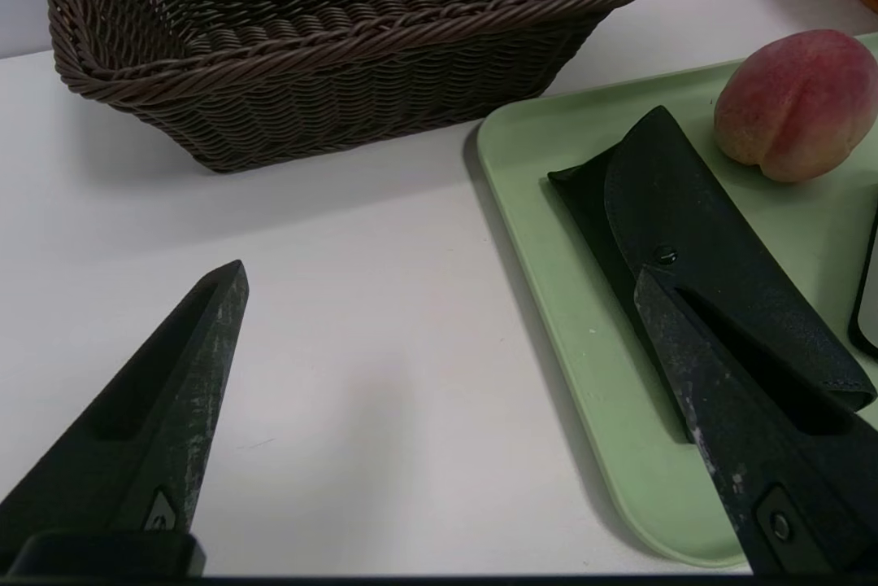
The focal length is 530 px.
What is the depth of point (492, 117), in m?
0.33
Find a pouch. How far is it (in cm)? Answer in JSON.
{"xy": [700, 243], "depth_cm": 24.7}
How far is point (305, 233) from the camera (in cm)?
30.8
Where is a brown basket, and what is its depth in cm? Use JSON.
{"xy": [302, 72], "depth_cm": 24.6}
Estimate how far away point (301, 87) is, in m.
0.27
